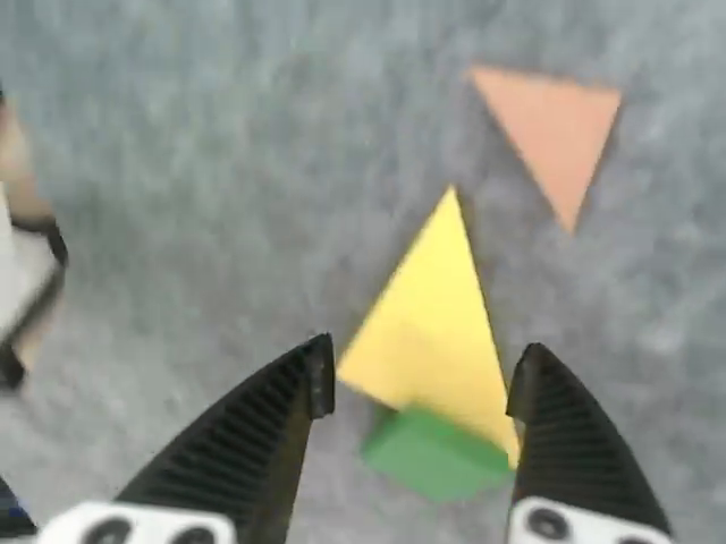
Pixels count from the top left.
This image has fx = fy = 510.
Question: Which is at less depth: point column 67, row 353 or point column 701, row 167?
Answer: point column 701, row 167

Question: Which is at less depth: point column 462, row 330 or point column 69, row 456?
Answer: point column 462, row 330

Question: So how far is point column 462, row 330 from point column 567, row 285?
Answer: 3.3 centimetres

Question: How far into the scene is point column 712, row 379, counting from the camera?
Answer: 15.6 centimetres

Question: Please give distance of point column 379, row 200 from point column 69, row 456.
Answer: 16.4 centimetres

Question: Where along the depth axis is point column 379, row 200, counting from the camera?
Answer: 14.4 centimetres

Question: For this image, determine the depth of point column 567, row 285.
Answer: 14.8 centimetres

